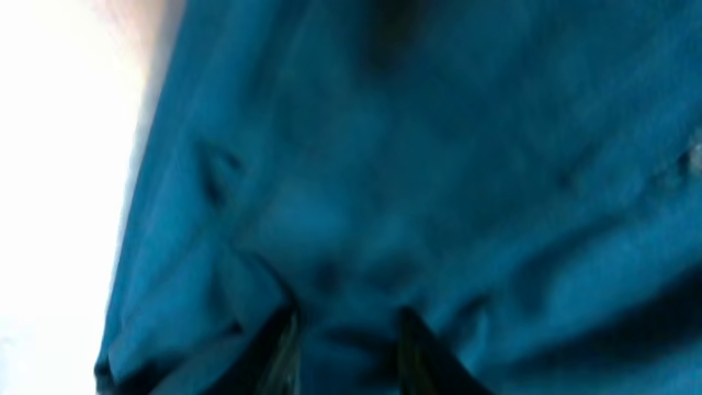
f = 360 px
Q: Can you tell how far the spot at (117, 155) is from the camera? Tell me briefly.
A: 0.082 m from the camera.
Q: Give the depth of the spot at (541, 80) relative to the camera. Tell me briefly.
A: Close to 0.098 m.
Q: In the actual world, the spot at (407, 78) is how far from the spot at (365, 96)? Tell me briefly.
A: Just about 0.012 m.
Q: Let me know the depth of the spot at (407, 78). Tell me briefly.
A: Roughly 0.093 m.
Q: What depth does the camera see the spot at (109, 146) at? Tell me briefly.
A: Roughly 0.080 m.
